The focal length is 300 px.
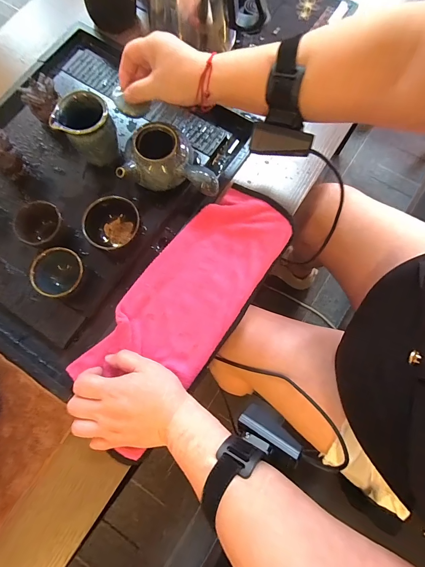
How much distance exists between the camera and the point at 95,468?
1.143 ft

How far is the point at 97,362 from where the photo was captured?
0.368 meters

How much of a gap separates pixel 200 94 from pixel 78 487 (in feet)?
1.551

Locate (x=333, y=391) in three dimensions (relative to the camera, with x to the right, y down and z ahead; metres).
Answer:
(0.164, 0.147, 0.405)

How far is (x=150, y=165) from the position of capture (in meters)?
0.399

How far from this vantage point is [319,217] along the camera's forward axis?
0.505 m

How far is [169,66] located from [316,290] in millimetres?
755

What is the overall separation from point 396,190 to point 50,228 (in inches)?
42.73

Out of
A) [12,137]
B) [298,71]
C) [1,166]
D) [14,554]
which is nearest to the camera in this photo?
[298,71]

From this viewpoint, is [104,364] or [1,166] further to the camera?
[1,166]

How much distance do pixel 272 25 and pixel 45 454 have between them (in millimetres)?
724

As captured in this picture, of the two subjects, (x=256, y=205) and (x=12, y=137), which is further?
(x=12, y=137)

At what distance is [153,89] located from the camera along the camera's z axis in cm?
34.9

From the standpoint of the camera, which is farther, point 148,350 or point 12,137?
point 12,137

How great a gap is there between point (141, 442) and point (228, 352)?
0.590 ft

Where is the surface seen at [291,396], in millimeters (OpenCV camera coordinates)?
(112, 160, 426)

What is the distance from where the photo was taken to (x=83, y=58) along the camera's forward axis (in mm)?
491

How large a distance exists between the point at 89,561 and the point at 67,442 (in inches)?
26.34

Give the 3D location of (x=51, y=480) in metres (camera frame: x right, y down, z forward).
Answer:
(-0.184, 0.226, 0.343)

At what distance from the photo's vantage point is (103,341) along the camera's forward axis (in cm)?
37.3

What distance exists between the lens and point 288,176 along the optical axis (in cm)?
44.3

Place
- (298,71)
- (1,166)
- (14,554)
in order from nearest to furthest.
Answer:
(298,71), (14,554), (1,166)

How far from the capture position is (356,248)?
49.1 centimetres
